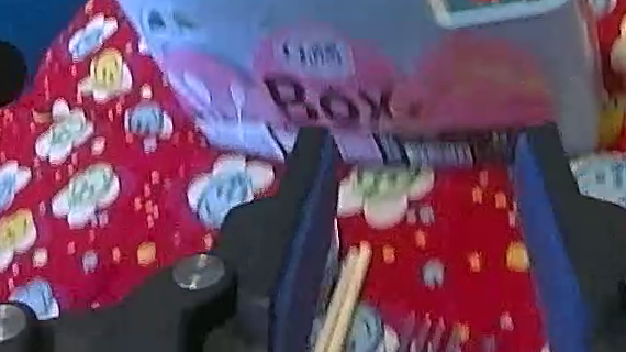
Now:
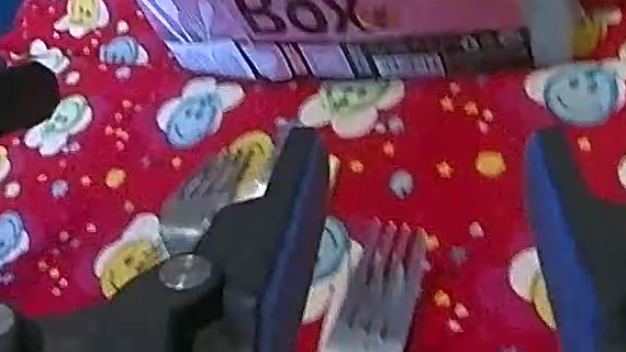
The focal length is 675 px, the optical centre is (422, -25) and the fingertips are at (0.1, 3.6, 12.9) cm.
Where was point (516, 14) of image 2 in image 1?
[546, 113]
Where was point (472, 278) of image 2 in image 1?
out of view
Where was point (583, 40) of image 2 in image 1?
[608, 127]
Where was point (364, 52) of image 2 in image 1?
[395, 140]
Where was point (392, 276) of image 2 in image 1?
out of view
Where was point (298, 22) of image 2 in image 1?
[331, 112]
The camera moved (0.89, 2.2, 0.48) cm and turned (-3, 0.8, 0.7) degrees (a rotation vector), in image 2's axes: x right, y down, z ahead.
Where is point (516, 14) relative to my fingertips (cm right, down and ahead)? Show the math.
Match in image 1: (546, 113)
Lens distortion: small
With the camera's turn undone = (546, 113) rotated by (3, -0.8, -0.7) degrees = (537, 75)
Parallax in y = 75 − 14 = 61 px
Pixels from centre = 75 − (-25) = 100 px
Depth = (focal length × move down − pixels from centre × move ahead) ÷ parallax = (675 × 2.2 − 100 × 0.48) ÷ 61 = (1485 − 48) ÷ 61 = 1437 ÷ 61 = 23.6 cm
Right of the camera = (x − centre x) × depth ÷ focal length = (516 − 422) × 23.6 ÷ 675 = 3.3 cm
Down from the camera = (y − centre y) × depth ÷ focal length = (14 − (-25)) × 23.6 ÷ 675 = 1.4 cm
Offset = (right, down, depth) − fingertips = (3.3, 1.4, 23.6) − (0.1, 3.6, 12.9) = (3.2, -2.2, 10.7) cm
Between the fingers? no
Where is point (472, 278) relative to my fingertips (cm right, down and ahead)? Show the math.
Match in image 1: out of view, so can't triangulate
Estimated depth ≈ 18.1 cm
Right of the camera ≈ 1.4 cm
Down from the camera ≈ 8.8 cm
Offset = (right, down, depth) − fingertips = (1.4, 8.8, 18.1) − (0.1, 3.6, 12.9) = (1.3, 5.2, 5.2) cm
Between the fingers? no
